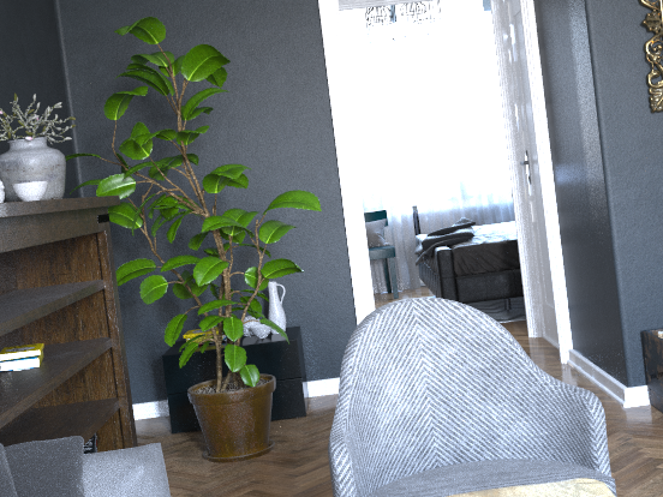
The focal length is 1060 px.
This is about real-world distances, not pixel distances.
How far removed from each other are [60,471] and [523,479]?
984 millimetres

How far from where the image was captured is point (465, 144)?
10.2m

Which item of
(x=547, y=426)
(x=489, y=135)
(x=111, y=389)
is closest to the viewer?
(x=547, y=426)

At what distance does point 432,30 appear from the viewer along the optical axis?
397 inches

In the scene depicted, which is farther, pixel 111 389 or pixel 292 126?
pixel 292 126

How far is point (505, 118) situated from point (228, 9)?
76.4 inches

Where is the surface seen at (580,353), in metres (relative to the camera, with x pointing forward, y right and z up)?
(5.50, 1.30, -0.55)

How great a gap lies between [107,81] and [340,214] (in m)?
1.41

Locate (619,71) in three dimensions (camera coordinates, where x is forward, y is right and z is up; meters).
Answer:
(4.50, 1.24, 0.77)

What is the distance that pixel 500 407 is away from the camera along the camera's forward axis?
259 cm

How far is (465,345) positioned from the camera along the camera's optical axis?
8.56 ft

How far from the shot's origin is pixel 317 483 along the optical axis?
4.06m

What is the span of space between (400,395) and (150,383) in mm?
3387

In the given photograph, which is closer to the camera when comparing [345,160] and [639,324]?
[639,324]

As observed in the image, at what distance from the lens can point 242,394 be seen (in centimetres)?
450

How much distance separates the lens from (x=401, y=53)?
10150mm

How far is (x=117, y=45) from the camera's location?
5.64m

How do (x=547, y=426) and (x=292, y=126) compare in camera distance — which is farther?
(x=292, y=126)

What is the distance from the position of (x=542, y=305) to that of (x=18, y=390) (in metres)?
3.99

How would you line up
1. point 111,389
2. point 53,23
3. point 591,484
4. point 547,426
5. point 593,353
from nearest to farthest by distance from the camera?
1. point 591,484
2. point 547,426
3. point 111,389
4. point 593,353
5. point 53,23

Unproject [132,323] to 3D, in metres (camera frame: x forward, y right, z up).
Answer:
(5.73, -1.04, -0.39)

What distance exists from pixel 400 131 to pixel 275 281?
15.6 ft

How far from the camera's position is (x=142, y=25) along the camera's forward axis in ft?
14.7
